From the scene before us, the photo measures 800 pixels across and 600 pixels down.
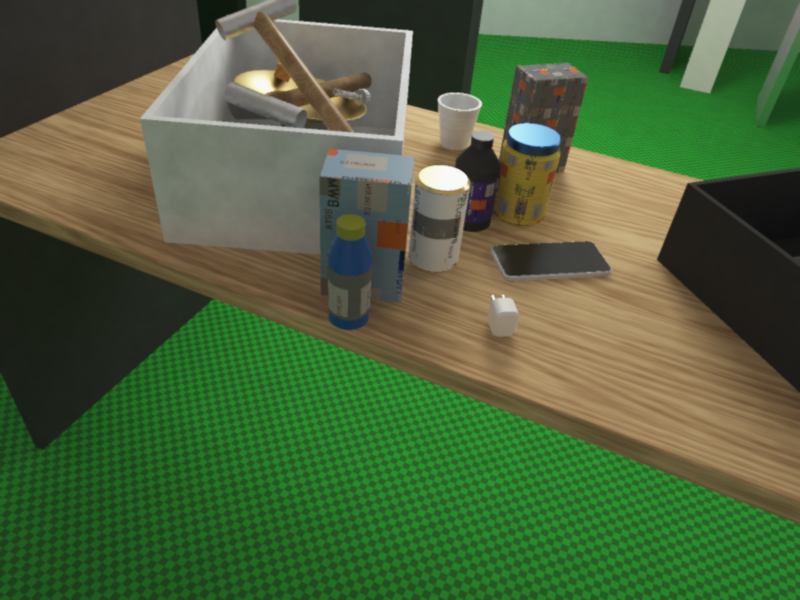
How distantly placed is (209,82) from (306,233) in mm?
308

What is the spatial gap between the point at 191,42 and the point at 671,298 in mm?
1083

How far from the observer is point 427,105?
2.226 metres

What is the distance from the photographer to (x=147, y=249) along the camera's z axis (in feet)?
2.697

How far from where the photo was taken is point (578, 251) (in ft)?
2.862

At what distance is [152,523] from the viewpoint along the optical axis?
3.996 ft

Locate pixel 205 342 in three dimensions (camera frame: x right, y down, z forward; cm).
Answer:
(-48.5, 10.6, 160.0)

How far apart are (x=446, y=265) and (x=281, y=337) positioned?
90.2cm

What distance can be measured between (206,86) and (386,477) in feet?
2.721

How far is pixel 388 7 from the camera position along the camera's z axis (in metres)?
2.089

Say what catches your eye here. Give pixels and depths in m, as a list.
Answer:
- cup (456, 120): 1.056 m
- box (547, 101): 0.966 m

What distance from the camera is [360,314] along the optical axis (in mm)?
722

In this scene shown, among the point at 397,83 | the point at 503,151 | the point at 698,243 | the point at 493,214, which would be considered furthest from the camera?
the point at 397,83

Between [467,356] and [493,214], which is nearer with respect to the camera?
[467,356]

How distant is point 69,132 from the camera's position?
105.1 centimetres

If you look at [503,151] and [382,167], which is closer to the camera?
[382,167]

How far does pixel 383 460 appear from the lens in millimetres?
1365

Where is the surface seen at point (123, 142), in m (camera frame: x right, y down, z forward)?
(-0.447, -0.255, 1.037)
